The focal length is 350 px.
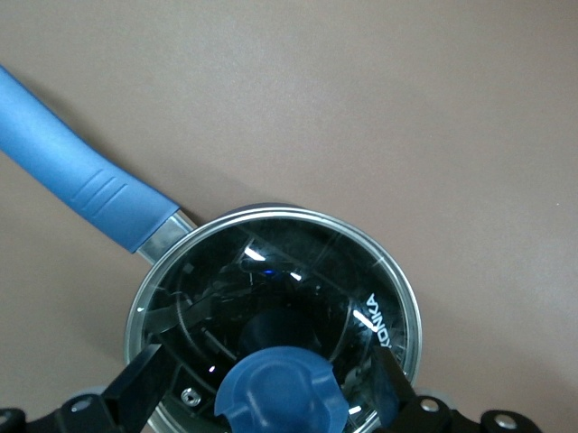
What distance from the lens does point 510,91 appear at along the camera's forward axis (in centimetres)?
27.7

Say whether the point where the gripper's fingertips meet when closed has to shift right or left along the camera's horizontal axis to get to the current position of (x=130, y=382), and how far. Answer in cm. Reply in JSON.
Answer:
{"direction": "left", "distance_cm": 4.5}

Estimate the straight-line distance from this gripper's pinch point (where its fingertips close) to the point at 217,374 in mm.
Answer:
59

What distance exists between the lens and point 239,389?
5.78 inches

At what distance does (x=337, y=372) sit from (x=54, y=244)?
0.748 feet

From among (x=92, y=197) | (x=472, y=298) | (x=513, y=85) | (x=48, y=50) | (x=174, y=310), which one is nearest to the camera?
(x=92, y=197)

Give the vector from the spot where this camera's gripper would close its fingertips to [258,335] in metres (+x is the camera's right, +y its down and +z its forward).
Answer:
(-0.007, 0.000, 0.024)

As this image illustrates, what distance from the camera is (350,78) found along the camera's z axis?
0.27 meters

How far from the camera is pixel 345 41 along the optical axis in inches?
10.26

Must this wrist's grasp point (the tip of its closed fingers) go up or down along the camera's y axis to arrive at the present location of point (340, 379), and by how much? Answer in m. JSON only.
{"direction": "down", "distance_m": 0.030}

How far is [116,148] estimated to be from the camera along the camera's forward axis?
0.26 m

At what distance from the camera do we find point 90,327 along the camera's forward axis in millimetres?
277

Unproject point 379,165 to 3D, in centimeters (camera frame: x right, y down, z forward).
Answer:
(7.0, -4.4, 27.8)

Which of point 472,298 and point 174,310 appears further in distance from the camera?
point 472,298

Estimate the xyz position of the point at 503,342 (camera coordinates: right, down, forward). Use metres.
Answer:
(0.191, 0.110, 0.313)

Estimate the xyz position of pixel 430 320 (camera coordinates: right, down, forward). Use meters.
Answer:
(0.121, 0.087, 0.304)

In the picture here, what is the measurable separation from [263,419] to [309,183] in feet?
0.58

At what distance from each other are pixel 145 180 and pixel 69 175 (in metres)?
0.09

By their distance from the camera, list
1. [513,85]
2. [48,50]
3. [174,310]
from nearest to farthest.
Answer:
[174,310] → [48,50] → [513,85]

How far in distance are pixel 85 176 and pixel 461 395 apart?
34.9cm

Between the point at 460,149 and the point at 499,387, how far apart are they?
0.22 m

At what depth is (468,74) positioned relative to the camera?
0.894 feet

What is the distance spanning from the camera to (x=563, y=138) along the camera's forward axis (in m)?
0.29

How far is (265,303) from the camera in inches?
8.08

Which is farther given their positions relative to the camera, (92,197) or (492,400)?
(492,400)

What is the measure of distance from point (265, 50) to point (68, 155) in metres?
0.16
